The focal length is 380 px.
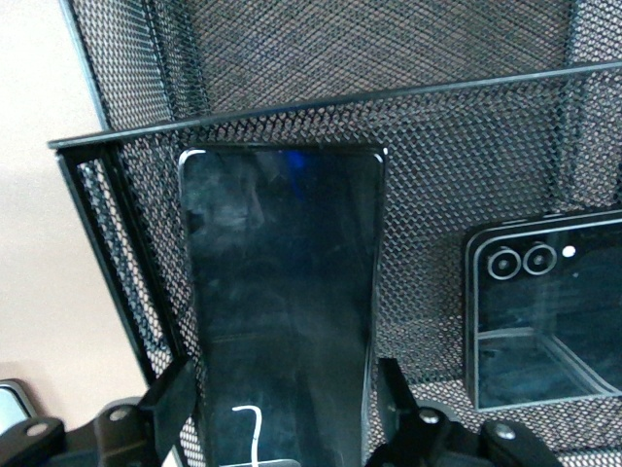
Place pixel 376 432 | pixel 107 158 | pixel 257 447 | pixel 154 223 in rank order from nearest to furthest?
pixel 107 158, pixel 154 223, pixel 257 447, pixel 376 432

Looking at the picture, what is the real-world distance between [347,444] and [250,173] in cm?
13.3

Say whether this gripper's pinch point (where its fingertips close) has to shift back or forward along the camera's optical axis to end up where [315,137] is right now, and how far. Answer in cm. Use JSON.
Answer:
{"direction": "forward", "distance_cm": 2.7}

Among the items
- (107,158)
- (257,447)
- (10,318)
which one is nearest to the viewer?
(107,158)

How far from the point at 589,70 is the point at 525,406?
13.4 cm

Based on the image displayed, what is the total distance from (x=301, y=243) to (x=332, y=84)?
0.464 ft

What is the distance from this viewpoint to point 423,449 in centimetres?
9.2

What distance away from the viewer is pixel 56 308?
30.2 cm

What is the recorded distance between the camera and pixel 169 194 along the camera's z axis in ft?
0.506

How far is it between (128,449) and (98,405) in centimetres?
30.8

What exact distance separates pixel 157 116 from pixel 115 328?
0.694 ft

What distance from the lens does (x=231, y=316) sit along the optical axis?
0.508ft

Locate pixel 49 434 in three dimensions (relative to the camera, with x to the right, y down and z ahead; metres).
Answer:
(-0.071, 0.053, 0.100)

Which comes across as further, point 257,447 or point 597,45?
point 597,45

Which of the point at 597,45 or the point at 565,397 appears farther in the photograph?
the point at 597,45

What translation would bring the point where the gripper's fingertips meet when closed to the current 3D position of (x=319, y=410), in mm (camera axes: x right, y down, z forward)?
(13, 20, 6)

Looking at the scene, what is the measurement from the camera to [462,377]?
0.165 meters

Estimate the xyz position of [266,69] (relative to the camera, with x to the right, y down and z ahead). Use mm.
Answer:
(-30, -106, 239)

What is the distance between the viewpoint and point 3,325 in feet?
1.006

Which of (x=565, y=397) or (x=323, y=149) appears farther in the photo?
(x=565, y=397)

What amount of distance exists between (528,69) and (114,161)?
253 millimetres

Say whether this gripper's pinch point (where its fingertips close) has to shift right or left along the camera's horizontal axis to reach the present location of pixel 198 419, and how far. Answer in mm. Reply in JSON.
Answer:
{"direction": "left", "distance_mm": 41}

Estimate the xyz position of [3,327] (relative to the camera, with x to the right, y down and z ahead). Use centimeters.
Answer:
(-25.6, 7.6, 30.7)

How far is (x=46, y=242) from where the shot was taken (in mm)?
281

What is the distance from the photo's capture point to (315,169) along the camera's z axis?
0.453ft

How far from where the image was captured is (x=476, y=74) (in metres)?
0.244

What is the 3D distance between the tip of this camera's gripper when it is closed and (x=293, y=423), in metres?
0.028
